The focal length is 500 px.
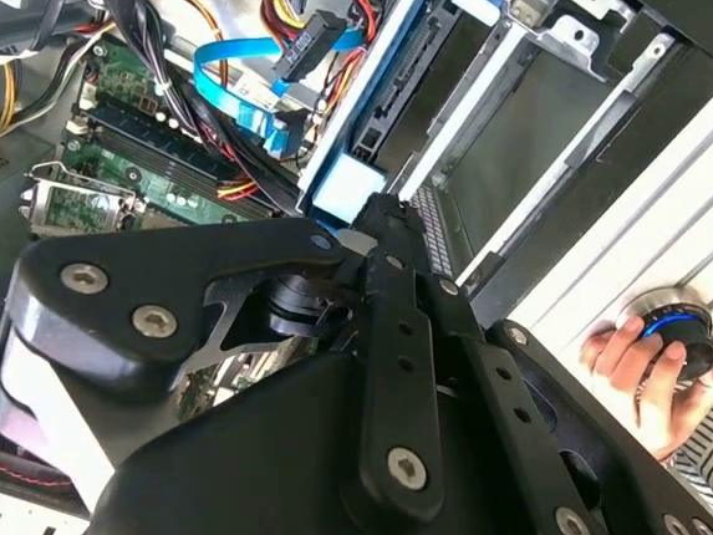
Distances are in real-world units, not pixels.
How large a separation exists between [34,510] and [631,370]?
43.4 centimetres

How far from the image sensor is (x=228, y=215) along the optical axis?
37.0 cm

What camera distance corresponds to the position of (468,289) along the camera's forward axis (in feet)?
0.697

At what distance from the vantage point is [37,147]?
34.3 centimetres

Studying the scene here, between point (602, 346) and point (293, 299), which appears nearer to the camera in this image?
point (293, 299)

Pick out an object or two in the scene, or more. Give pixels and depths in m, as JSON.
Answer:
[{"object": "round blue-ringed knob", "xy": [672, 329], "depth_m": 0.395}]

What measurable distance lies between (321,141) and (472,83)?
64 mm

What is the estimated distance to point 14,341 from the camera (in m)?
0.071

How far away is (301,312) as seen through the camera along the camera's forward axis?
11.1 cm

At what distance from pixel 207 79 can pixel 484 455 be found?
0.154m

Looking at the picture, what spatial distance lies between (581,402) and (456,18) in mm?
135

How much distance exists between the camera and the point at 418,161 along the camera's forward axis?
0.655 ft

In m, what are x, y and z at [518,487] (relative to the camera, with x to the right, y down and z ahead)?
(0.023, 0.031, 0.069)

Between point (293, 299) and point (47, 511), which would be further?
point (47, 511)

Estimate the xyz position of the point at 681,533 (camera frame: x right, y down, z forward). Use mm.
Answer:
(50, 41, 77)

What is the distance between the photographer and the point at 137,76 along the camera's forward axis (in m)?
0.316

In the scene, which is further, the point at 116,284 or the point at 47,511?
the point at 47,511

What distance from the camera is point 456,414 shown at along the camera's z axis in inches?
3.51
